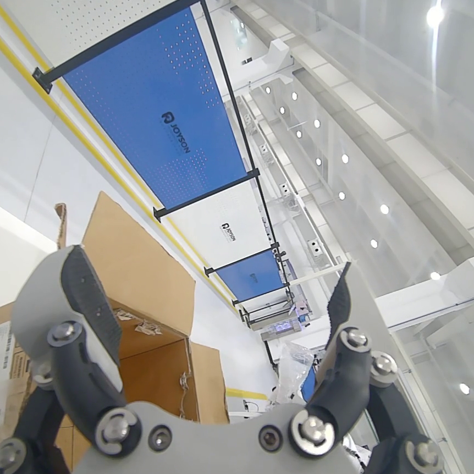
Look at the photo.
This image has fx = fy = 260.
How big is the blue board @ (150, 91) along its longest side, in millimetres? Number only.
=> 1343
